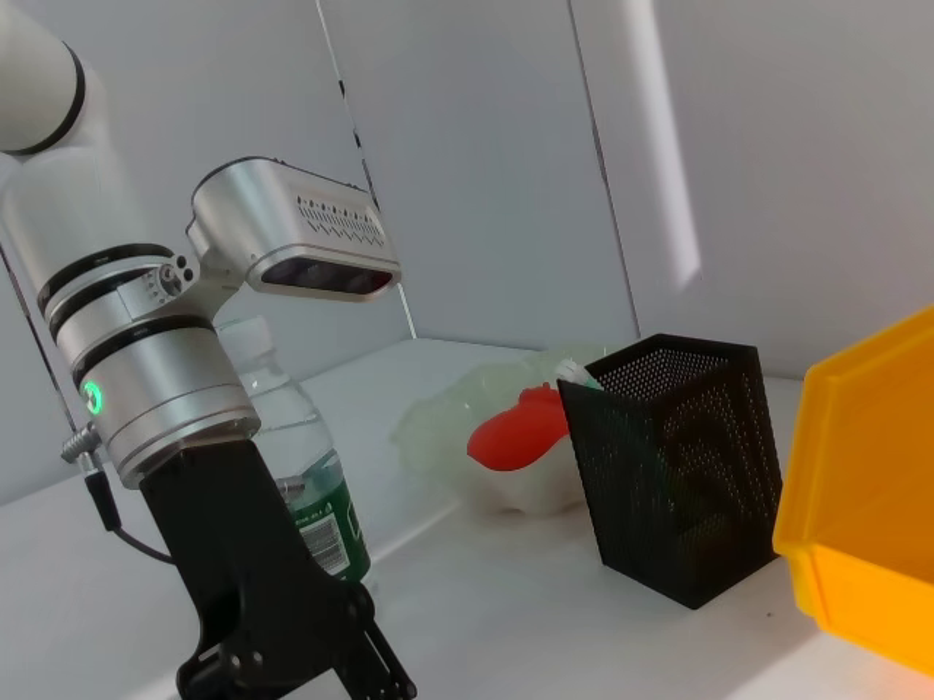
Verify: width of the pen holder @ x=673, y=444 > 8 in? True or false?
False
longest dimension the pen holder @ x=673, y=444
~5 in
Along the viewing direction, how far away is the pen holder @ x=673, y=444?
~16 in
